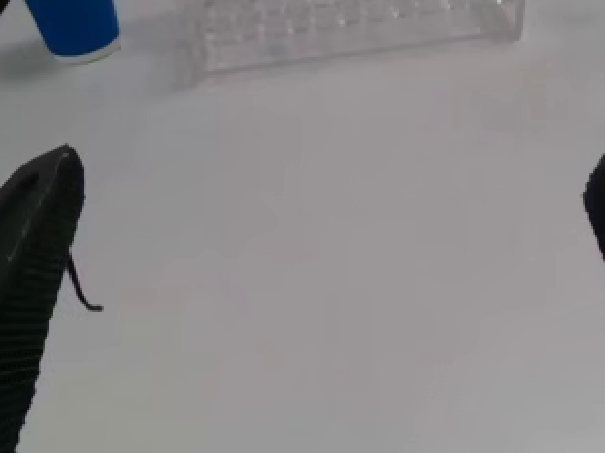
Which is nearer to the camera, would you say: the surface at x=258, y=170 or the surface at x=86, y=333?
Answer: surface at x=86, y=333
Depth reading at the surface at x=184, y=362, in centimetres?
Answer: 30.1
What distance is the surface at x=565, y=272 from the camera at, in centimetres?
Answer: 31.5
